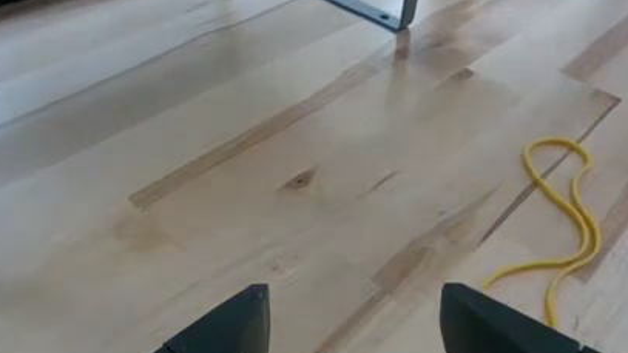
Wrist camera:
Depth of the spot at pixel (162, 119) from the viewer? (in mm)
277 mm, roughly.

Does the spot at pixel (616, 231) appear deeper in the image than the spot at pixel (568, 77)?
No

how far between the spot at pixel (568, 77) and the spot at pixel (84, 187)
(in mm)
Roughly 297 mm in a straight line.

